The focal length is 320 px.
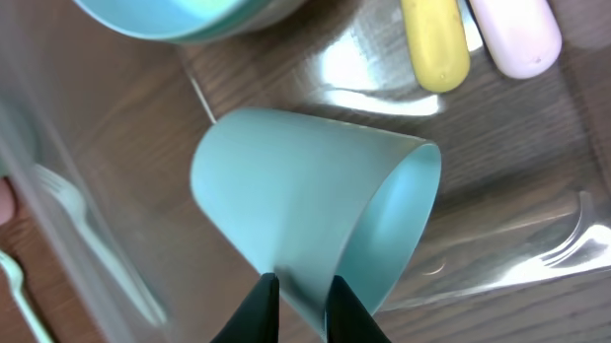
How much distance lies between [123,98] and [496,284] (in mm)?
246

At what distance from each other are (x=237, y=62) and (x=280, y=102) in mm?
33

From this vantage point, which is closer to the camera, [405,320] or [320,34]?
[320,34]

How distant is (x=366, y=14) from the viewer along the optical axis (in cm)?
14.6

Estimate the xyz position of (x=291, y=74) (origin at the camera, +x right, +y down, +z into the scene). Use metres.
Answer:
(-0.007, -0.050, 0.166)

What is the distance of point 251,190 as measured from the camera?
11.0cm

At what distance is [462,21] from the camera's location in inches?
5.08

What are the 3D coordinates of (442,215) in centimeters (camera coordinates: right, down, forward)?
(6.7, 2.2, 15.7)

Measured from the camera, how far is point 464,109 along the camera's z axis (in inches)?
5.57

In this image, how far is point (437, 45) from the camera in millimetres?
131

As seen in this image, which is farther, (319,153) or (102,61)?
(102,61)

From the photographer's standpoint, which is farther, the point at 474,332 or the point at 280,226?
the point at 474,332

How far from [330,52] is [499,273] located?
0.444 ft

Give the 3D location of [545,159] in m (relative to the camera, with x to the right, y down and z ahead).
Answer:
(0.102, -0.005, 0.135)

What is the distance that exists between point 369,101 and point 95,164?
0.21 m

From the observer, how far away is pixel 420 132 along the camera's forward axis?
5.93 inches

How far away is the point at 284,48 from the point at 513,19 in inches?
3.91

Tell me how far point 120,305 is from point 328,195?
0.28m

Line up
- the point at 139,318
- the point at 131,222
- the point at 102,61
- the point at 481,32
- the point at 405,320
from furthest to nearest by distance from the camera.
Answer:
the point at 139,318 → the point at 131,222 → the point at 102,61 → the point at 405,320 → the point at 481,32

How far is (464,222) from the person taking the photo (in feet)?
0.51

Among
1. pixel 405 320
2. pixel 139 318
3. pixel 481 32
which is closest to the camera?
pixel 481 32

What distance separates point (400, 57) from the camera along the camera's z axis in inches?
5.72

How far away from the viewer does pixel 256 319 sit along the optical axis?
0.07 metres
